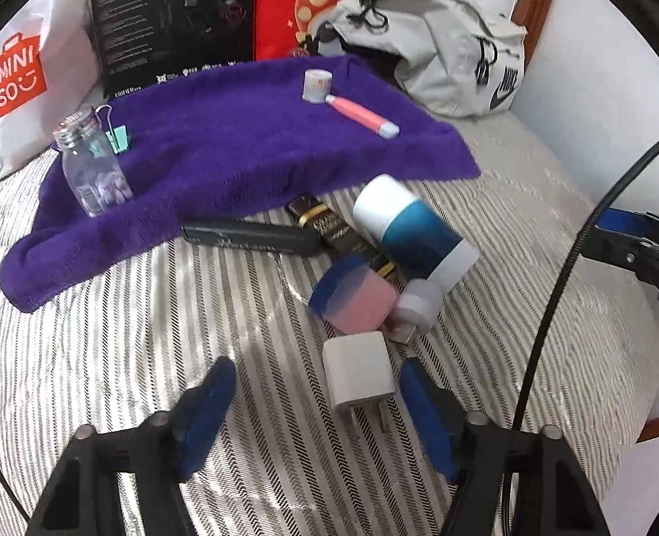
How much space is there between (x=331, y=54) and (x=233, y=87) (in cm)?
15.0

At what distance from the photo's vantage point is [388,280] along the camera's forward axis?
0.508 feet

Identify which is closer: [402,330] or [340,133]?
[402,330]

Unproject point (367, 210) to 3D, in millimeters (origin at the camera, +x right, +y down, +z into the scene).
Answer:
(22, -33, 162)

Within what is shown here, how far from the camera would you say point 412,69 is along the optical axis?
0.275 m

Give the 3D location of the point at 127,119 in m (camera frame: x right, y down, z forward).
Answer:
(-0.212, -0.164, 0.217)

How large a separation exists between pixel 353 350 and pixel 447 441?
57 mm

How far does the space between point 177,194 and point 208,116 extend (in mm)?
152

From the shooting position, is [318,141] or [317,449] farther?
[318,141]

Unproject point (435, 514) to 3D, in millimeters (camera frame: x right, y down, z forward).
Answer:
(55, 120, 93)

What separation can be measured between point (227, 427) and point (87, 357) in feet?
0.308

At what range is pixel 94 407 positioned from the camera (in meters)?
0.098

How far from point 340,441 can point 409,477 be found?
40mm

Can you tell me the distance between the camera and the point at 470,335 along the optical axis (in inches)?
5.88

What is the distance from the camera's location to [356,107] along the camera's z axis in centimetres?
24.8

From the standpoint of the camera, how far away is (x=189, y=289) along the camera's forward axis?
0.144 metres

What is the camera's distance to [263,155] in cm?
20.5

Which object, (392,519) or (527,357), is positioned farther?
(527,357)

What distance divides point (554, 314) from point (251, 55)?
0.445 meters

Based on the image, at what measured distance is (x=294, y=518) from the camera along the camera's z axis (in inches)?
3.51

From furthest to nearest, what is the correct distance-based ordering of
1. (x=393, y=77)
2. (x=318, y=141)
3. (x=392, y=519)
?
1. (x=393, y=77)
2. (x=318, y=141)
3. (x=392, y=519)

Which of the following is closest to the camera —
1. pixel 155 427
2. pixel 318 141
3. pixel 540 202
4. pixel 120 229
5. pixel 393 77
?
pixel 155 427

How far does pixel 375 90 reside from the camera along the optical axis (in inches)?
10.31
